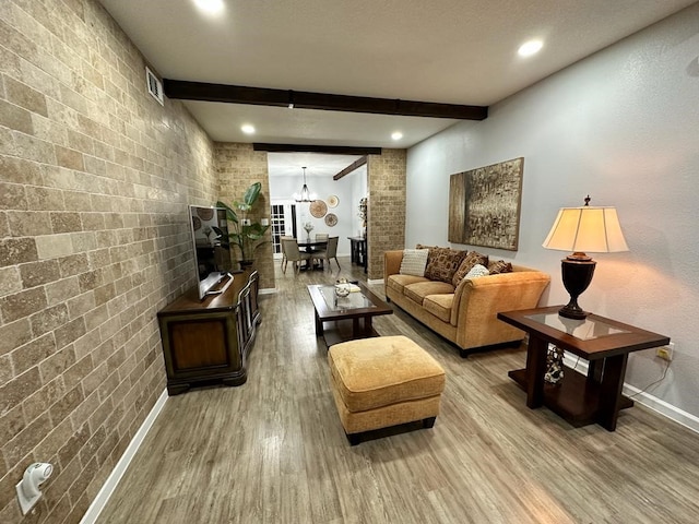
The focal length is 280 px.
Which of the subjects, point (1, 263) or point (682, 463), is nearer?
point (1, 263)

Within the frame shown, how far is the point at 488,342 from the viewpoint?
276 centimetres

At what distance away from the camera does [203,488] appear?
1.48 metres

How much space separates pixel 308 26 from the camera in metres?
1.90

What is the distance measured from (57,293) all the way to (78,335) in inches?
9.2

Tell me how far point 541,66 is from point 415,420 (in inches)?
121

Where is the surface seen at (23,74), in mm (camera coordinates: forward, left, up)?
(1114, 1280, 735)

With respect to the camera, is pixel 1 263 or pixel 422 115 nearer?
pixel 1 263

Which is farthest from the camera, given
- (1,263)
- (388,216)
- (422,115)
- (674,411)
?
(388,216)

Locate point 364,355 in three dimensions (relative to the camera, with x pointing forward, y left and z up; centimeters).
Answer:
(186, -10, -61)

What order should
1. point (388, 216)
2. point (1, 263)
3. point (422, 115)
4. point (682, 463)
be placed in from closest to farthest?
point (1, 263), point (682, 463), point (422, 115), point (388, 216)

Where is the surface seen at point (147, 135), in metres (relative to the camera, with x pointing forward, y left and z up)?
(2.20, 1.56, 0.98)

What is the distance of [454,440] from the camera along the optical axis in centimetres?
176

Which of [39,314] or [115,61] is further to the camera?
[115,61]

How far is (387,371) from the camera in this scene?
1695 mm

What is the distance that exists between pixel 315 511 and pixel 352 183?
876 centimetres

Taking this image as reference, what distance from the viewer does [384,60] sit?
7.69ft

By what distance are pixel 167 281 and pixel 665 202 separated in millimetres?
3735

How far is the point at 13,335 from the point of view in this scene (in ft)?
3.30

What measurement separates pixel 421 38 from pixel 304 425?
2841mm

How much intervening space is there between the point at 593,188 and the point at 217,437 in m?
3.39

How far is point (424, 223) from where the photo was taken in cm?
503

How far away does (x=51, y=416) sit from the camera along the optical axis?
1.14m
